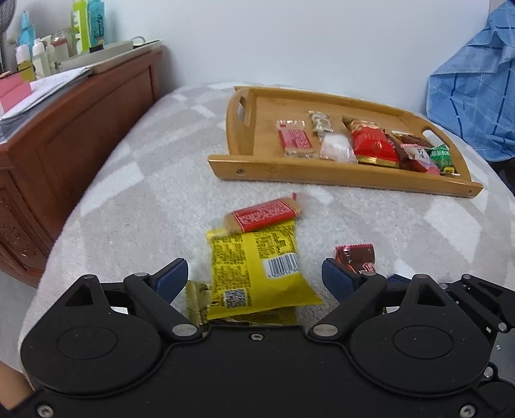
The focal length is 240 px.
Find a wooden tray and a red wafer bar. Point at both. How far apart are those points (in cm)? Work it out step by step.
Wooden tray: at (338, 180), depth ≈ 24.2 cm
Red wafer bar: at (264, 215), depth ≈ 20.2 cm
Difference in the image plane ≈ 8.6 cm
Depth difference = 24.2 − 20.2 = 4.0 cm
Straight-line distance = √(difference in the image plane² + depth difference²) = √(8.6² + 4.0²) = 9.5 cm
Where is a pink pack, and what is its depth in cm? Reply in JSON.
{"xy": [418, 158], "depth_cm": 25.4}
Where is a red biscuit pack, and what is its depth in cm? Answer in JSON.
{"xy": [294, 141], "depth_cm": 28.0}
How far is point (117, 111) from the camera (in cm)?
36.3
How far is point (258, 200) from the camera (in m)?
0.232
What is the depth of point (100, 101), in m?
0.305
